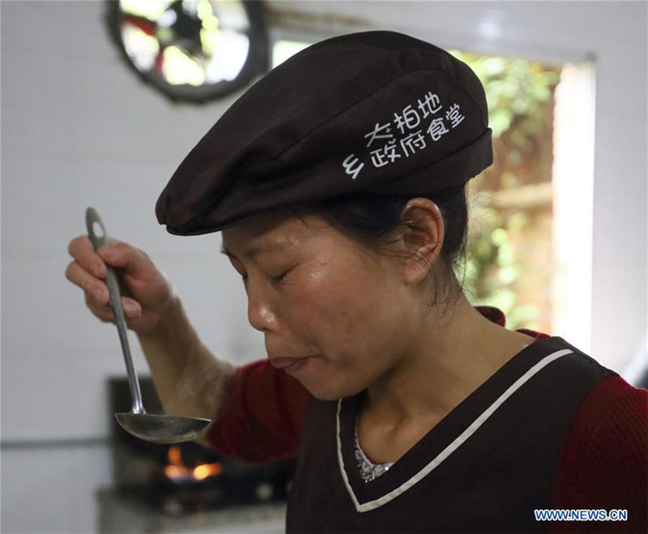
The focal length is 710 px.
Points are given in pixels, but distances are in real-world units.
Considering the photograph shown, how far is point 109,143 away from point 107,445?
2.34 ft

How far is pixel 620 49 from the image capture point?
7.31 feet

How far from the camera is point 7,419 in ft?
5.21

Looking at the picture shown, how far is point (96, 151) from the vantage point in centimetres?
165

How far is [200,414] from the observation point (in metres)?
0.96

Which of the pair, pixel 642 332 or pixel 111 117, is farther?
pixel 642 332

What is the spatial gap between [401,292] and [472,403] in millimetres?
124

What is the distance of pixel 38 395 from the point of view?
1.62 m

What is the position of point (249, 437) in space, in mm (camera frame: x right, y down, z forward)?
(-103, 238, 987)

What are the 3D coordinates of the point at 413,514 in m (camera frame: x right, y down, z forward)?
(0.08, 0.23, 0.65)

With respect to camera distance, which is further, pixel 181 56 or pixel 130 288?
pixel 181 56

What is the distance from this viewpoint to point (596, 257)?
7.24 ft

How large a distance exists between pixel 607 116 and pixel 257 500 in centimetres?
154

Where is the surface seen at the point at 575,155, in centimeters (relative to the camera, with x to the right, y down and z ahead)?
(79, -35, 222)

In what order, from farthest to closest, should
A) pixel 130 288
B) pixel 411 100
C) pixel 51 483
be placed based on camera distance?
pixel 51 483, pixel 130 288, pixel 411 100

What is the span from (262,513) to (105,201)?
83 centimetres

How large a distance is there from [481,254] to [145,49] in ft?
3.44

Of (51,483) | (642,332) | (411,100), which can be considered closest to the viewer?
(411,100)

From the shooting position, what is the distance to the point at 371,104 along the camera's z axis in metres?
0.57

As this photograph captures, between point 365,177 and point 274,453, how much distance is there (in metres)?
0.59

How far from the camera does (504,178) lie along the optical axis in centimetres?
209

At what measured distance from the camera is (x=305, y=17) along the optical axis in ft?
6.14
